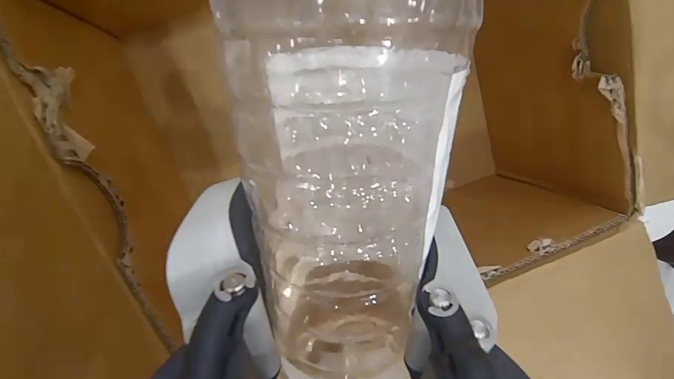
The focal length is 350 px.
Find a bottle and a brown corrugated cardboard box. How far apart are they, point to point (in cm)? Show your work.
Bottle: at (346, 7), depth ≈ 7.0 cm
Brown corrugated cardboard box: at (68, 33), depth ≈ 18.9 cm
Gap across the image ≈ 16.7 cm
Depth gap = 18.9 - 7.0 = 11.9 cm
Total distance = √(gap across the image² + depth gap²) = √(16.7² + 11.9²) = 20.5 cm
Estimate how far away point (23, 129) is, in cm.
13.9
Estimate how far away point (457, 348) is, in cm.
7.9
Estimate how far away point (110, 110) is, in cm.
21.2
